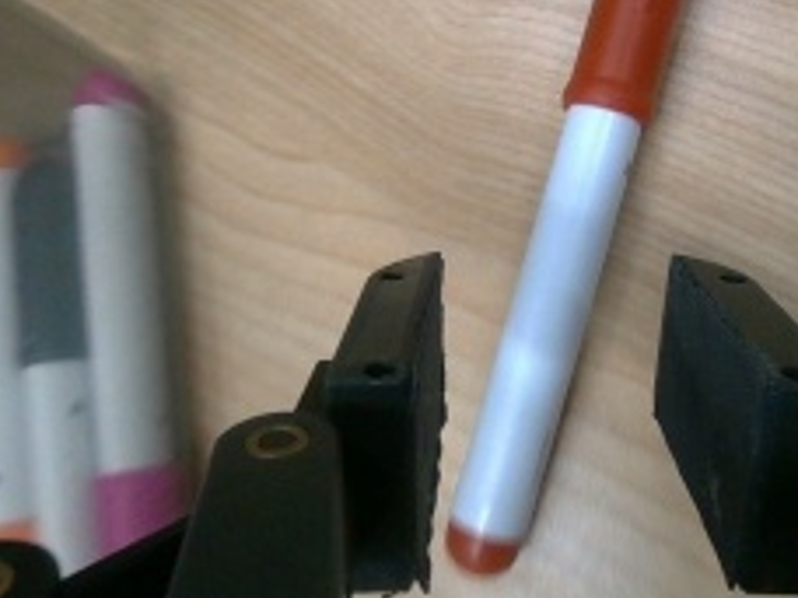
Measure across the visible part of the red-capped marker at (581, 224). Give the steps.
Real size: about 1.3 cm
Endpoints: (539, 212), (609, 233)
Size in pixels = sqrt((609 - 539)^2 + (233 - 212)^2) = 73 px
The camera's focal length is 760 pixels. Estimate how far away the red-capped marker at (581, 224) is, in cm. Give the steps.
Depth = focal length * real size / size in pixels = 760 * 1.3 / 73 = 13.5 cm
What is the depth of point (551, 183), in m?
0.141
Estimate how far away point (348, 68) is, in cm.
17.1
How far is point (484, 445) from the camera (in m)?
0.141
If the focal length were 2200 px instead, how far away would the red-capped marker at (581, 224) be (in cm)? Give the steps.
Depth = focal length * real size / size in pixels = 2200 * 1.3 / 73 = 39.2 cm
